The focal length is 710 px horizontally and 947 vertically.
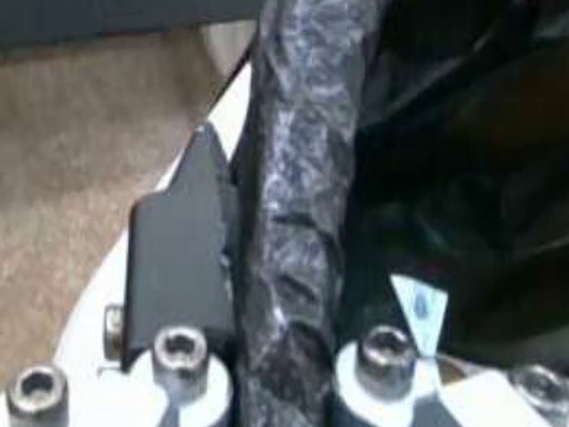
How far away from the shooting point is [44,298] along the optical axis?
1.973 feet

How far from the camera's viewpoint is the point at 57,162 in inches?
26.54

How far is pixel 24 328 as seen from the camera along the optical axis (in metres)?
0.58

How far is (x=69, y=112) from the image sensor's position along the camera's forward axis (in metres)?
0.71

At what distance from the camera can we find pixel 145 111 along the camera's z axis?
78.1cm

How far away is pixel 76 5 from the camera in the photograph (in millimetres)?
444

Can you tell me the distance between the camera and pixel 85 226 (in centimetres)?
66.1

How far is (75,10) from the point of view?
44.7 cm
